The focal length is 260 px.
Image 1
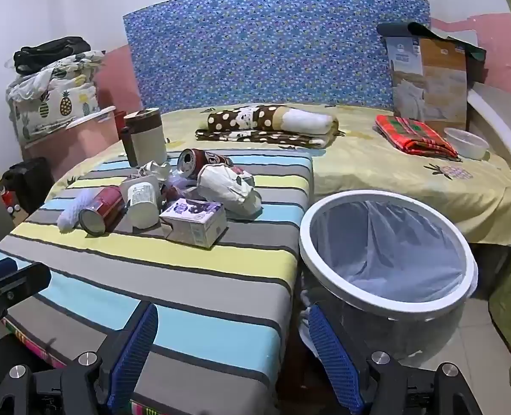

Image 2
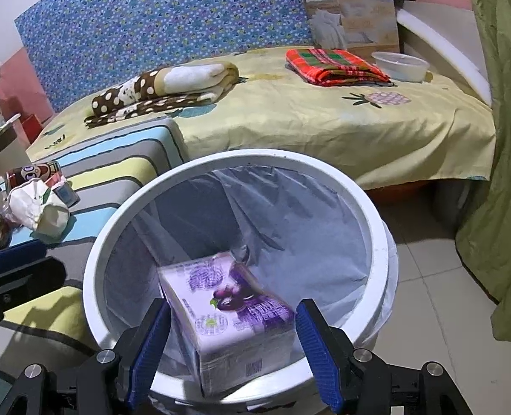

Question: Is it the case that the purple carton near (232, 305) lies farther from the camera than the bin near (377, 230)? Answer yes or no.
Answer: No.

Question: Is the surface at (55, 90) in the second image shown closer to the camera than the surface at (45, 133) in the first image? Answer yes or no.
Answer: No.

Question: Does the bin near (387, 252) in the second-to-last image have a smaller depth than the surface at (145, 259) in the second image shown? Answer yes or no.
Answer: No.

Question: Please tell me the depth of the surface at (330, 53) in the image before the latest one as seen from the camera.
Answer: 129.0 centimetres.

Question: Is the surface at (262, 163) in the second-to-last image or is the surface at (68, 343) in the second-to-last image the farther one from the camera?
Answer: The surface at (262, 163) in the second-to-last image.

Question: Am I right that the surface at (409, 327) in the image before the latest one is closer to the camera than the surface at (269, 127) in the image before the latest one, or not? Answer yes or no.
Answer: Yes.

